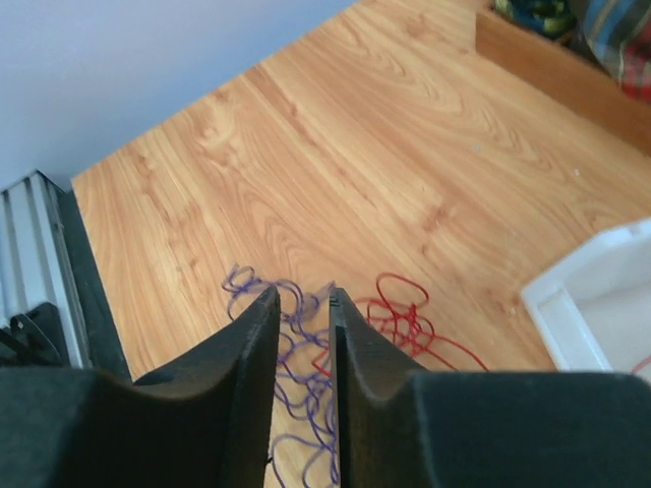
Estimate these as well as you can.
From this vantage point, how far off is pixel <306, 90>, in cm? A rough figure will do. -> 49
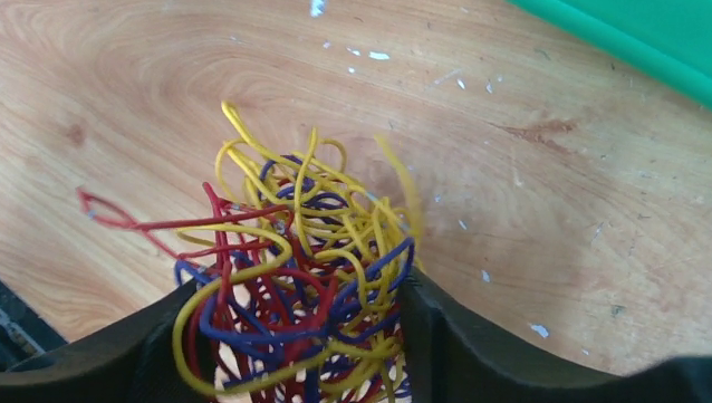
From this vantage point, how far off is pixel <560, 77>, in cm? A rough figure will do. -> 18
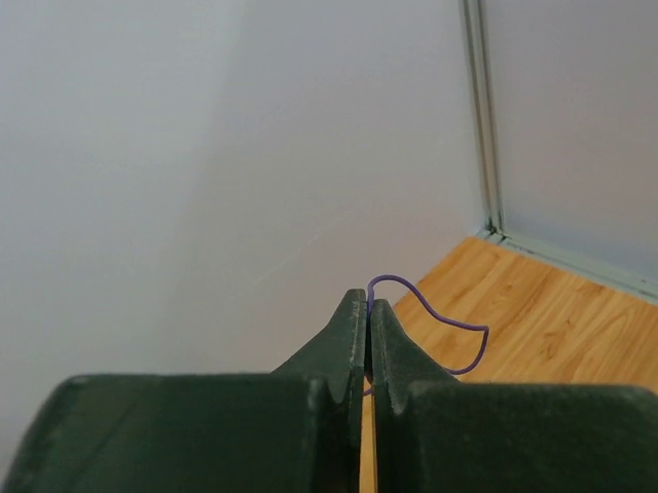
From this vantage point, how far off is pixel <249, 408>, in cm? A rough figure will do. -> 3
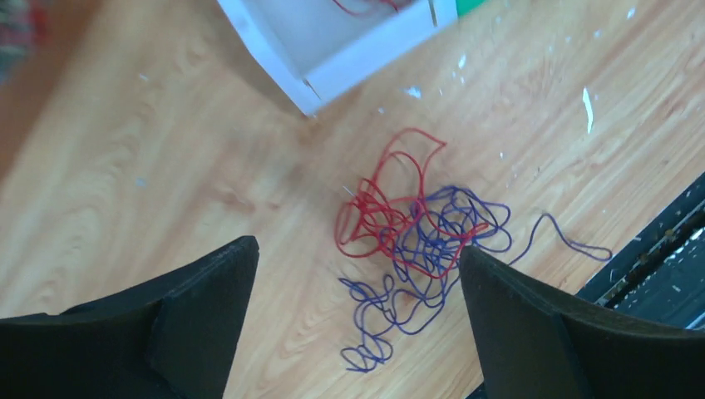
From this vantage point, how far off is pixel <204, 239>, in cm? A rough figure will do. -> 31
